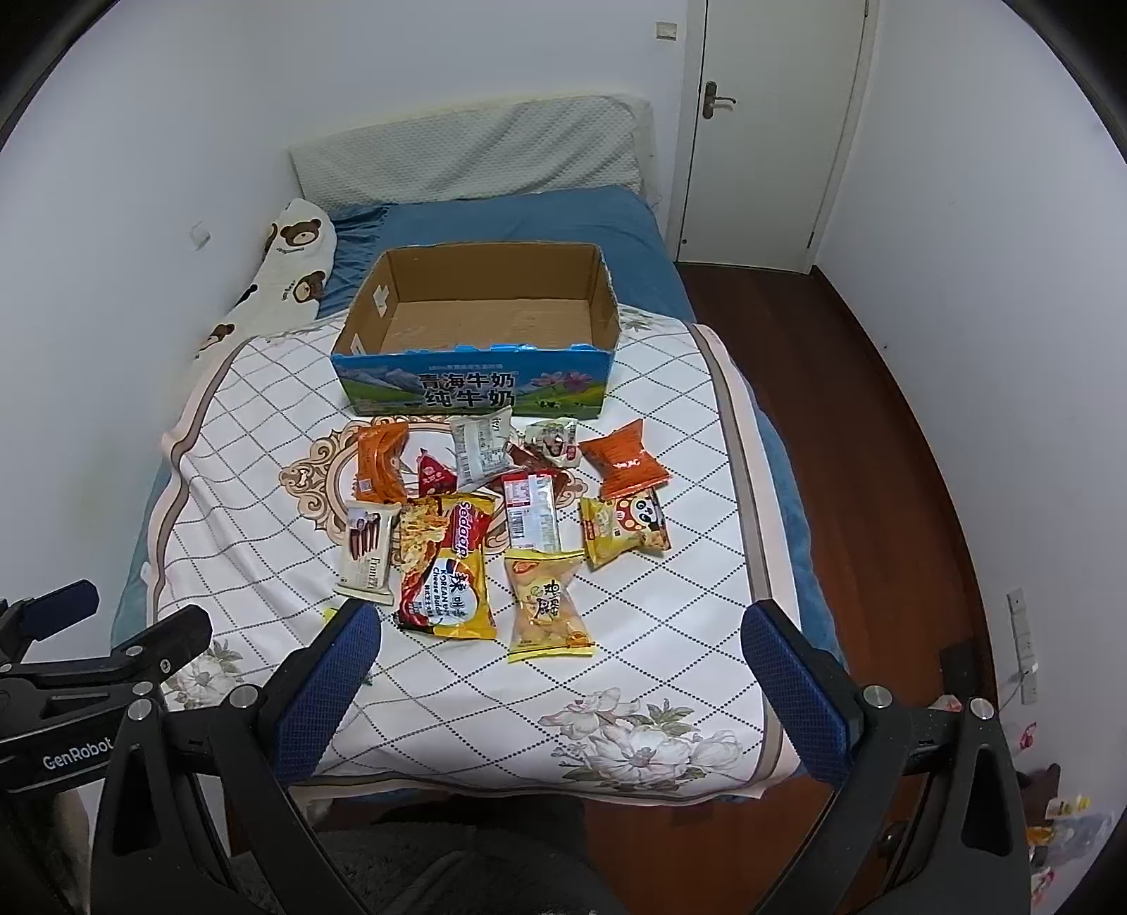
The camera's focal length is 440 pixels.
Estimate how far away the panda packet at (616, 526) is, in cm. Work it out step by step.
Real span ≈ 9.0 cm
Edge pixels: (583, 534), (664, 516)
Apparent span = √((664 − 583)² + (534 − 516)²) = 83 px
Distance from the camera = focal length × real span / apparent span = 440 × 9.0 / 83 = 47.7 cm
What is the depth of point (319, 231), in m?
1.231
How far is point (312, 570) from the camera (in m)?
0.427
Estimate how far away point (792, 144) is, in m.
1.335
